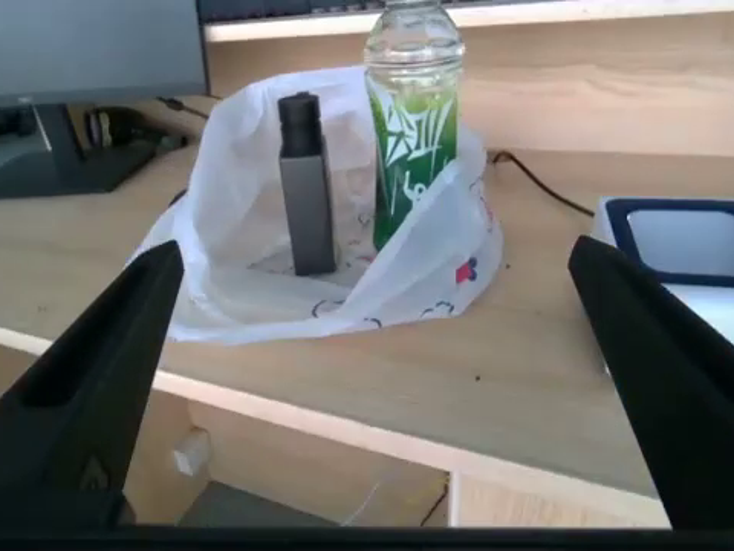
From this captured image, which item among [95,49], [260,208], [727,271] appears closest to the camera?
[727,271]

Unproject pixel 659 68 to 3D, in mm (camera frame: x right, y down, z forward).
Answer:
(343, -244, 606)

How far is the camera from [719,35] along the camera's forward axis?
57.2 cm

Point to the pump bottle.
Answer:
[302,193]

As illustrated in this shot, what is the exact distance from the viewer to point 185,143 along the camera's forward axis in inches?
32.14

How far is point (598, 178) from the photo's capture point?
58.5cm

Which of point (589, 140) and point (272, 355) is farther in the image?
point (589, 140)

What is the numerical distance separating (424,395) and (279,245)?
22.8 cm

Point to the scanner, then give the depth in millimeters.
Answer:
[705,283], 291 millimeters

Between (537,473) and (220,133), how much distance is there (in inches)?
14.76

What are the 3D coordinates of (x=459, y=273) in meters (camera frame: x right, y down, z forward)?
(0.061, -0.001, 0.341)

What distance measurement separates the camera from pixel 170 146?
0.799m

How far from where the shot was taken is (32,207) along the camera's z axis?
641mm

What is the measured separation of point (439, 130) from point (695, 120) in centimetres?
45.3

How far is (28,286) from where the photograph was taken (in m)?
0.475

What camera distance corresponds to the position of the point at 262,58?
75.3cm

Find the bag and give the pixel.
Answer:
[239,262]

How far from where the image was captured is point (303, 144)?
37.9 centimetres

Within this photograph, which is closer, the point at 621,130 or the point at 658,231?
the point at 658,231

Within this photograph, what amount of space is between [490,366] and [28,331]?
15.04 inches

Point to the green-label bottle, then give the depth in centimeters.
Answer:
(415, 130), 34.3 centimeters
